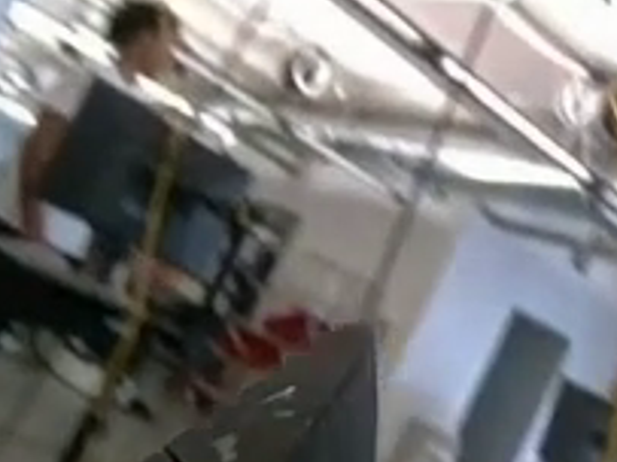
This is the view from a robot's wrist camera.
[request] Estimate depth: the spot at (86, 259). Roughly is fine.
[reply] 2.72 m
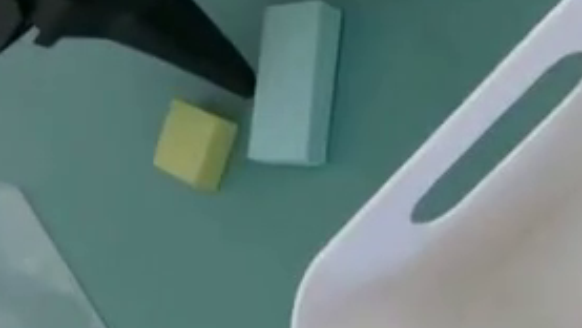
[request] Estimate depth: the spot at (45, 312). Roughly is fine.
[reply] 0.31 m
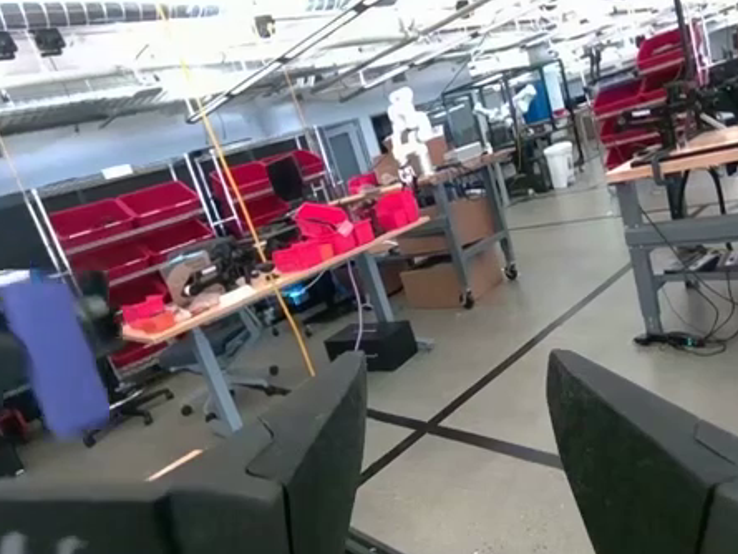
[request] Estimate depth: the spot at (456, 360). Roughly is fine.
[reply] 2.94 m
